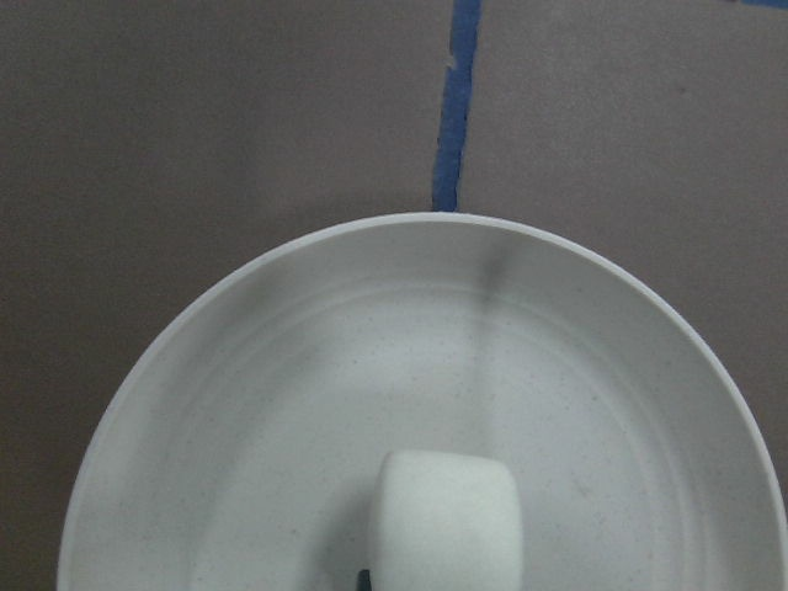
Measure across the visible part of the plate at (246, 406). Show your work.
Physical size ~ 18.6 cm
Opposite edges: (112, 402), (744, 402)
Size in pixels = 744 - 112 = 632 px
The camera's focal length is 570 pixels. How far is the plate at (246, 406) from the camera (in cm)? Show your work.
Depth = focal length * physical size / size in pixels = 570 * 18.6 / 632 = 16.8 cm
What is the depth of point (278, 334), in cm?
18.1
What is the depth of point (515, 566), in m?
0.13
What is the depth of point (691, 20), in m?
0.21
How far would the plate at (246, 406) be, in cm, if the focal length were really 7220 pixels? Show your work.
Depth = focal length * physical size / size in pixels = 7220 * 18.6 / 632 = 212.5 cm
